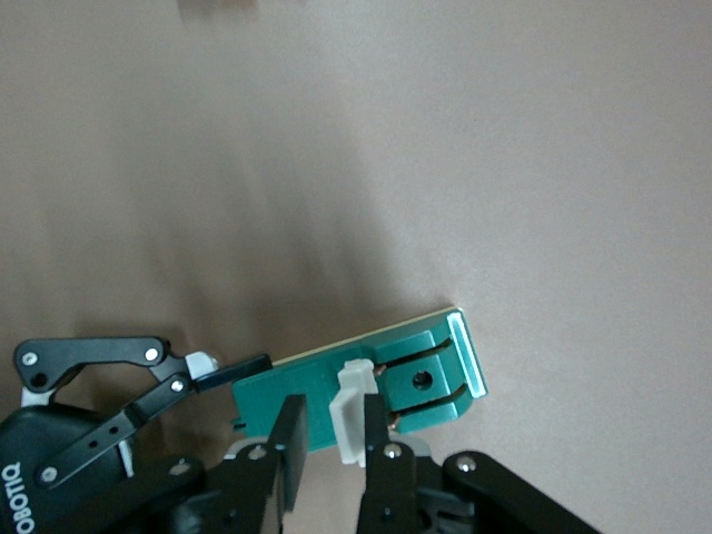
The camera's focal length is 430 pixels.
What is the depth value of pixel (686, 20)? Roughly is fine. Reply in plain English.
From where the picture was taken, pixel (686, 20) is about 0.23 metres away.
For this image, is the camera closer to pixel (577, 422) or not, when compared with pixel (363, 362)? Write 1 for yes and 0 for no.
0
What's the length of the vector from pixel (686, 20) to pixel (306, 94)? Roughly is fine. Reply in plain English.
Pixel (686, 20) and pixel (306, 94) sit about 0.21 metres from each other.
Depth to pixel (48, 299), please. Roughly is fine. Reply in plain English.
From where the picture was taken, pixel (48, 299) is about 0.24 metres away.
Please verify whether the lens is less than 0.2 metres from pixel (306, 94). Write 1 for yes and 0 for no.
0
